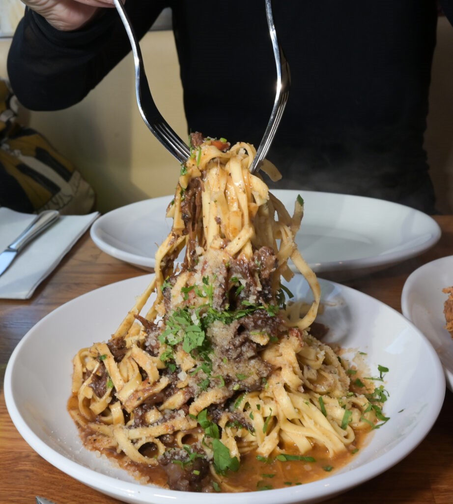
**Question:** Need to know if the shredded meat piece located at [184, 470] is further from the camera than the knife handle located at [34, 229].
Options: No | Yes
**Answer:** No

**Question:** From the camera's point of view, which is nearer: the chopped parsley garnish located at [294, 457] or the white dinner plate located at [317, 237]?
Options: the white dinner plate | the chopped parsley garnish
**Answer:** the chopped parsley garnish

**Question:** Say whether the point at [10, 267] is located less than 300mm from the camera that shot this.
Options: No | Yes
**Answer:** No

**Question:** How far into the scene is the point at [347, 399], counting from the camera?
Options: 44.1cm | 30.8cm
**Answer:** 44.1cm

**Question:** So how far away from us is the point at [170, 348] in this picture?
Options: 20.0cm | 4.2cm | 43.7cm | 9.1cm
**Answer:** 43.7cm

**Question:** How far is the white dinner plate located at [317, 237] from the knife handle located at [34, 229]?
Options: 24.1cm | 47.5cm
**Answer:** 24.1cm

